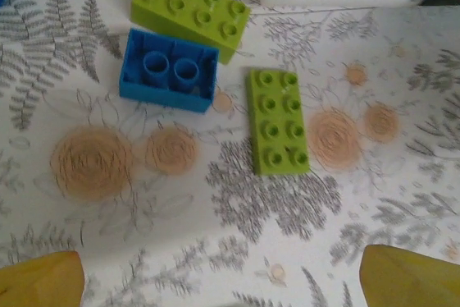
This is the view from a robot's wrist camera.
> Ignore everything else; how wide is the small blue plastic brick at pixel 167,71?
4.8 centimeters
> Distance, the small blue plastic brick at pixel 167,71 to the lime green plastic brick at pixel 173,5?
4.0 centimeters
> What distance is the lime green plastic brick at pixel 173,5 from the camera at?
17.6 centimeters
